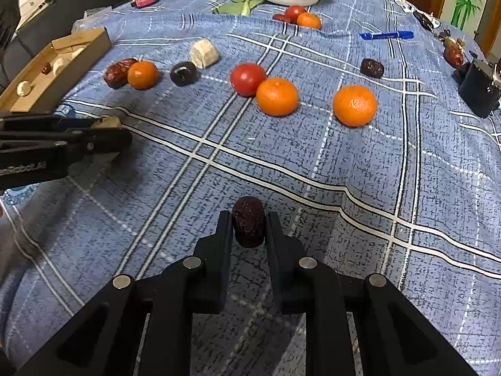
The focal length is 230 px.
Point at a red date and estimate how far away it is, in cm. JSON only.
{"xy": [119, 72], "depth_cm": 22.1}
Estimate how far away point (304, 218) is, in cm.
13.5
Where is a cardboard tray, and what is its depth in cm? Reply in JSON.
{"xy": [95, 49], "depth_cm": 27.7}
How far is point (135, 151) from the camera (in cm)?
17.7
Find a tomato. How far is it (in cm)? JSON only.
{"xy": [248, 79], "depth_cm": 18.5}
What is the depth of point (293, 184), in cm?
14.9
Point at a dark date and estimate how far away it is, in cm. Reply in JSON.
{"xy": [248, 226], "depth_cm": 11.2}
